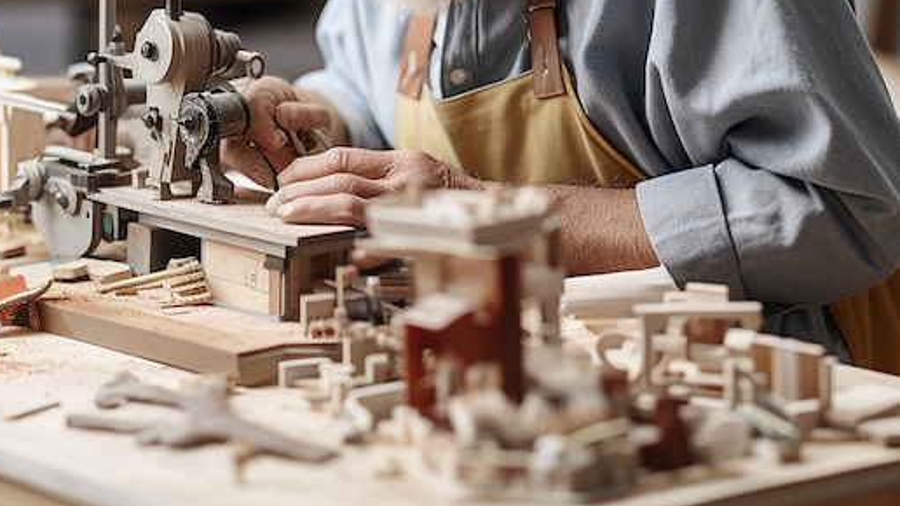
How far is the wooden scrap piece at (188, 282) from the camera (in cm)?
237.1
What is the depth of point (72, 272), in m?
2.463
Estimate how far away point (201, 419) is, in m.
1.851
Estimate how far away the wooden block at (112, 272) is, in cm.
245.4
